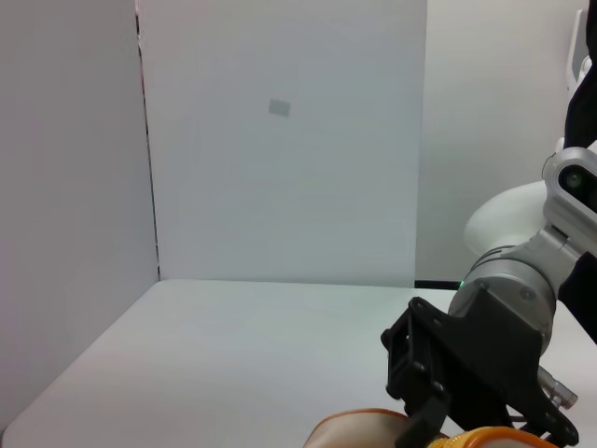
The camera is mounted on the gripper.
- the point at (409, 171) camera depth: 82.0 centimeters.
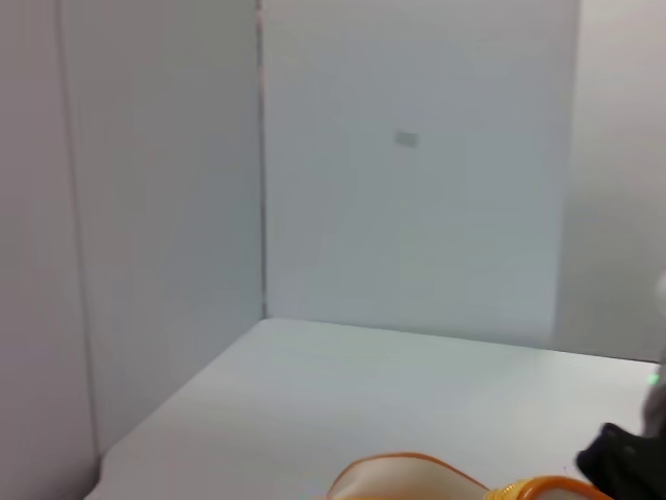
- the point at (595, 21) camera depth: 170.0 centimeters.
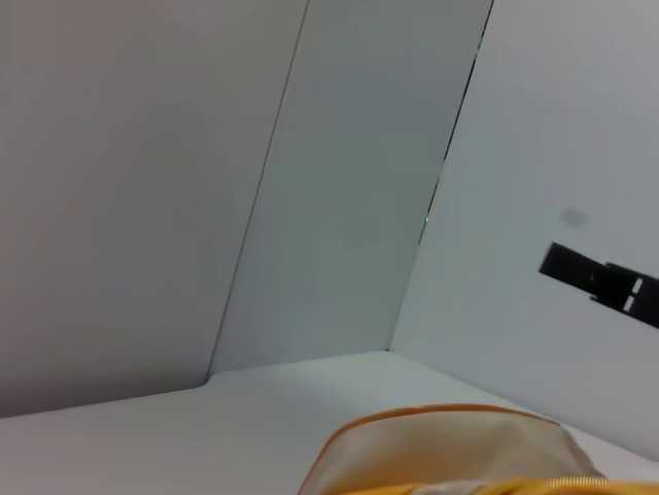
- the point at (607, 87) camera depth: 84.0 centimeters.
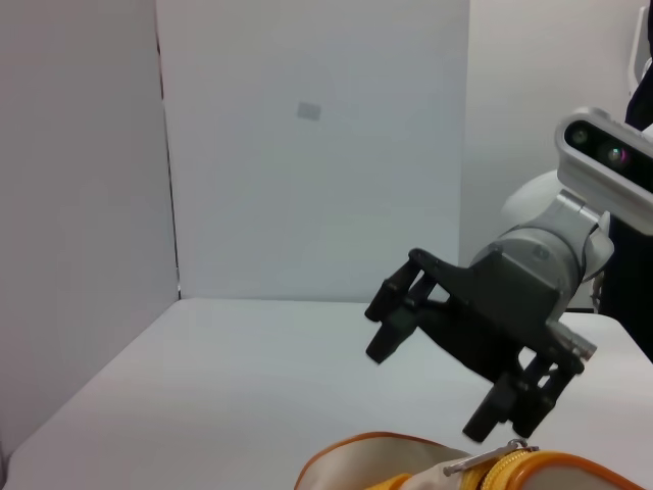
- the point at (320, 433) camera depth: 55.8 centimeters.
